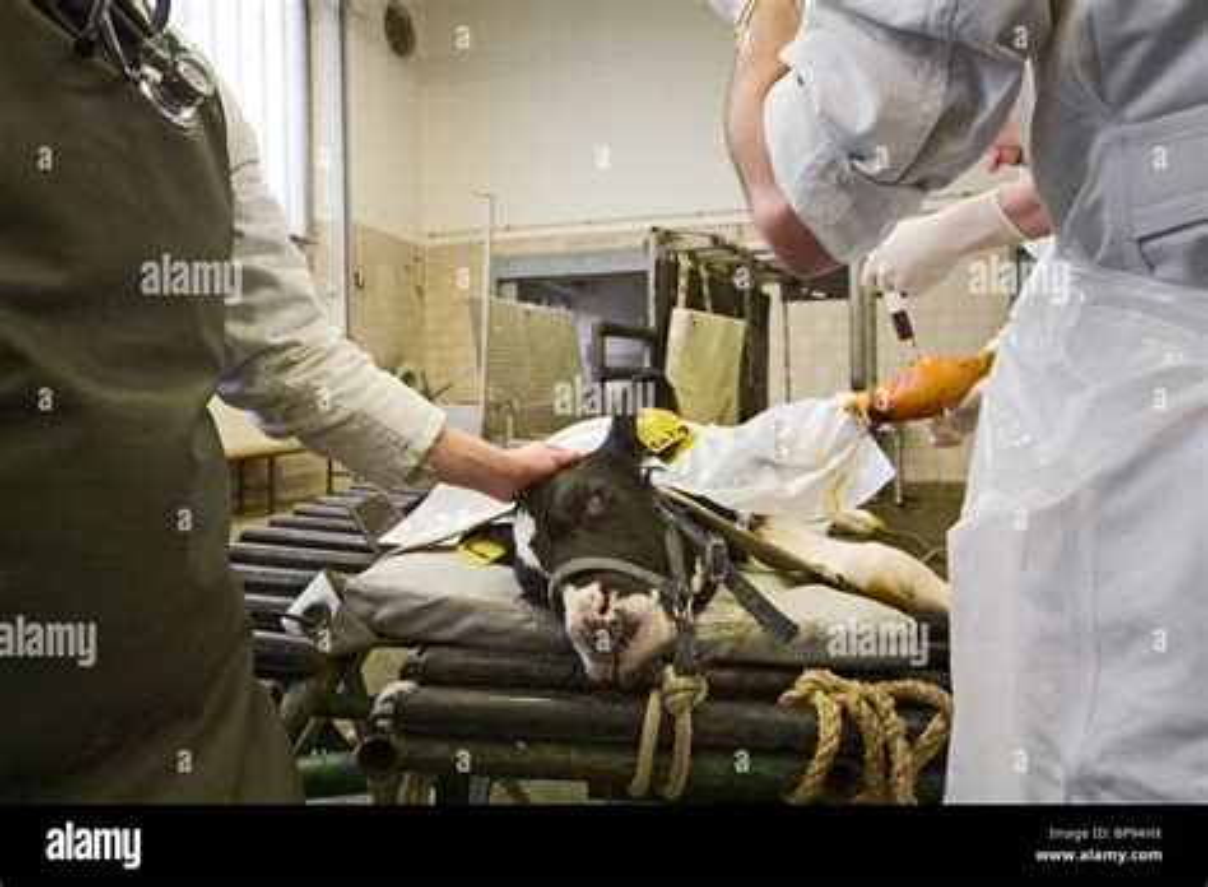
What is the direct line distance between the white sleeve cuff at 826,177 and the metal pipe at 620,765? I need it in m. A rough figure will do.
Approx. 0.73 m.
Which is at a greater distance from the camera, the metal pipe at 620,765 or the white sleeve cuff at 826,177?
The metal pipe.
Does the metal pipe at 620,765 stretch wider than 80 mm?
No.
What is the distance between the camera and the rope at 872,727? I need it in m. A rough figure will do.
Approx. 1.18 m.
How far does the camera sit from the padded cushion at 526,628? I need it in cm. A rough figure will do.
Approx. 135 cm.
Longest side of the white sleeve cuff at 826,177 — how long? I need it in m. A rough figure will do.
Approx. 0.16 m.
